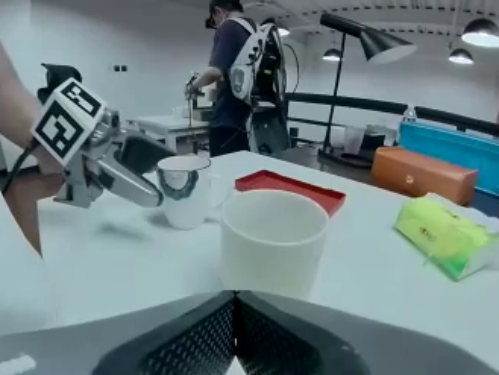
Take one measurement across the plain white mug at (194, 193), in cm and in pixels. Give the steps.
True size ≈ 10.4 cm
Edge pixels: (187, 155), (200, 223)
Size in pixels = sqrt((200 - 187)^2 + (223 - 155)^2) = 69 px
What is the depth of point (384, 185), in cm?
52.1
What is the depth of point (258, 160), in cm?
67.3
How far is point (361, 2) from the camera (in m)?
3.52
